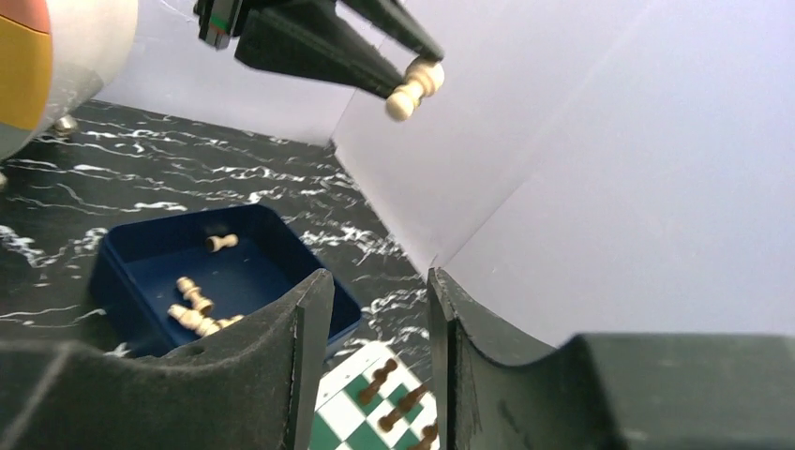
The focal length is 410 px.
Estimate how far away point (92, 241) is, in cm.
37.9
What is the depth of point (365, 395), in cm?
41.2
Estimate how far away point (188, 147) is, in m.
0.568
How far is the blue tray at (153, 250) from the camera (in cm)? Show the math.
Real span ~ 19.1 cm
Edges: (104, 308), (282, 222)
Apparent span = sqrt((282 - 104)**2 + (308 - 222)**2) = 198 px
Depth = focal length * real span / apparent span = 410 * 19.1 / 198 = 39.6 cm
